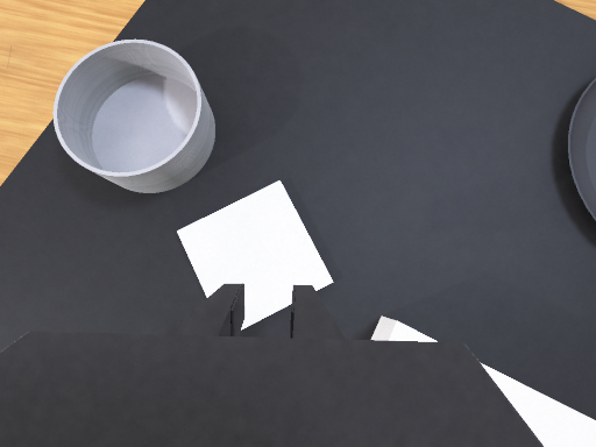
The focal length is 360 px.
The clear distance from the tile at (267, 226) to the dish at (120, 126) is 27 mm.
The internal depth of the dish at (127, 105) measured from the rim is 32 mm.
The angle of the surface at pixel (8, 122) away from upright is 90°.
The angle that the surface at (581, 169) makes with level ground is 21°.
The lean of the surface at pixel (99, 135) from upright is 90°.
